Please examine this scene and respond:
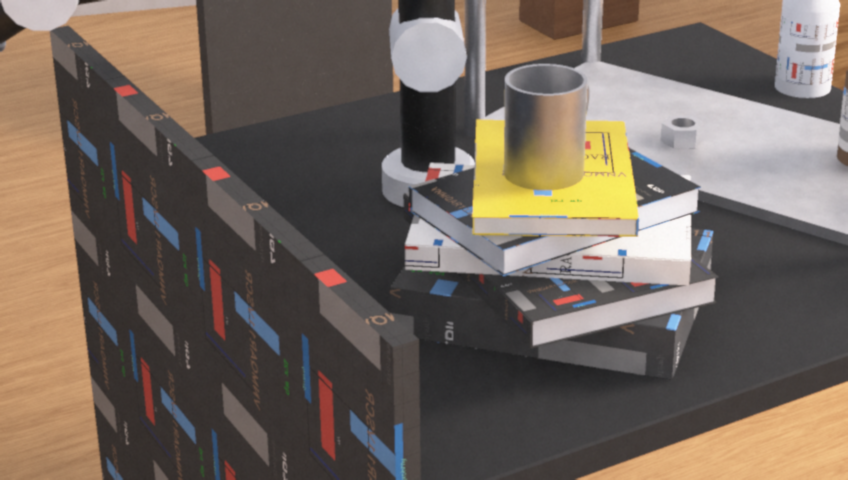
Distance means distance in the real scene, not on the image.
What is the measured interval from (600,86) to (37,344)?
1123 millimetres

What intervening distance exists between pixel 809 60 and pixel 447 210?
653 millimetres

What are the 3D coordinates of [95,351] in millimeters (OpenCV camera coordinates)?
(-354, 120, 1834)

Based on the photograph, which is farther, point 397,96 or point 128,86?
point 397,96

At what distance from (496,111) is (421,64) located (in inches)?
10.51

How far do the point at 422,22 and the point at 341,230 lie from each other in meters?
0.212

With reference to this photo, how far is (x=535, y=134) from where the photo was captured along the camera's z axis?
4.456 feet

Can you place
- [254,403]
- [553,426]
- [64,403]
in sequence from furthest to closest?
[64,403]
[254,403]
[553,426]

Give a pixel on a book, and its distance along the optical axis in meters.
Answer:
[561,208], 1.351 meters

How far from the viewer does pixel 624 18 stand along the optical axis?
3820 millimetres

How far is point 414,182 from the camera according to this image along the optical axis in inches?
64.29

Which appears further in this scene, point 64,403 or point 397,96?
point 64,403

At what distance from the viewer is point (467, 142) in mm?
1792

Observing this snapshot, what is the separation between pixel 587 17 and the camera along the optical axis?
6.345 feet

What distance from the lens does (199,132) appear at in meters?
3.325

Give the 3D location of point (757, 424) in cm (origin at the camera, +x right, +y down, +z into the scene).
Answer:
(47.1, 26.1, 240.7)

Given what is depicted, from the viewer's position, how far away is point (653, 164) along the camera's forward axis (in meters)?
1.460

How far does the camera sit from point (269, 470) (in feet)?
4.685
